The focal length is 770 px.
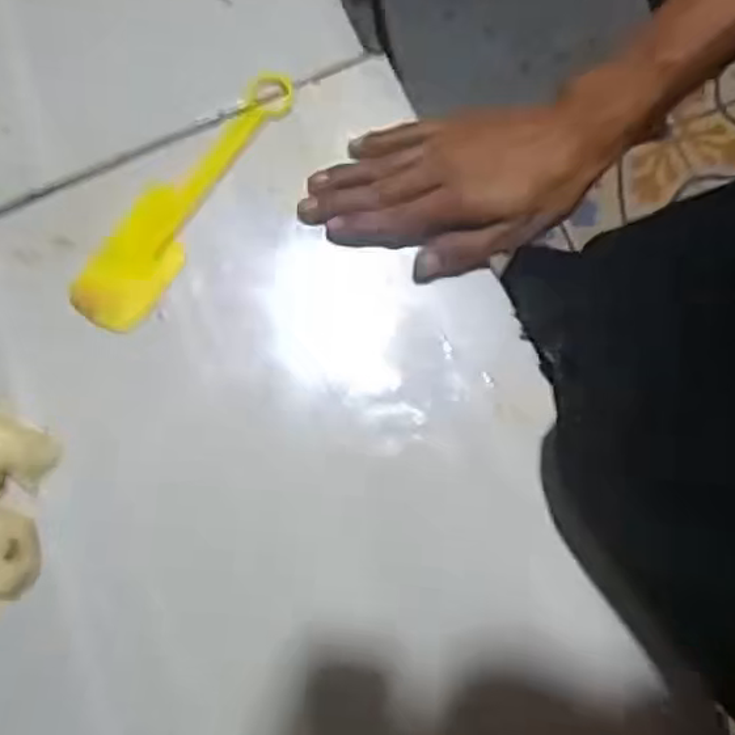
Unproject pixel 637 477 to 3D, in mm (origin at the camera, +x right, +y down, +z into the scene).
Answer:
(148, 60, 442)

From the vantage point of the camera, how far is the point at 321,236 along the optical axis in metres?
0.48

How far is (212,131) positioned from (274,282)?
0.342ft

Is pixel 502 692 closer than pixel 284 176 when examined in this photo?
Yes

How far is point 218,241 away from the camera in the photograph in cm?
47.2

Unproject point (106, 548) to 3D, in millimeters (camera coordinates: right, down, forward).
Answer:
(-150, 103, 432)

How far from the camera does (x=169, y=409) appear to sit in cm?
46.2

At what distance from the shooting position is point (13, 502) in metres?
0.43

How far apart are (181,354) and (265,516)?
4.39 inches

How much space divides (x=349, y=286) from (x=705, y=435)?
0.710ft

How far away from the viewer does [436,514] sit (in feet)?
1.49

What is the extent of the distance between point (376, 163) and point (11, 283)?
0.766ft

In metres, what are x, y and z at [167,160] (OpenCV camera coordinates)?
(-0.127, -0.131, 0.478)

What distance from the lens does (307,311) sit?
0.48 meters

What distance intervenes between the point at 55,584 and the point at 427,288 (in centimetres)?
27.7

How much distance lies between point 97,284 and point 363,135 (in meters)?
0.19

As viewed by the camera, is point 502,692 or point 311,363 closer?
point 502,692

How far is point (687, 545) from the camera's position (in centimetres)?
42.8

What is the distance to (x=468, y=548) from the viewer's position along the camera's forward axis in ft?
1.48

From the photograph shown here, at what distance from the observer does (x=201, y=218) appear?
472 millimetres
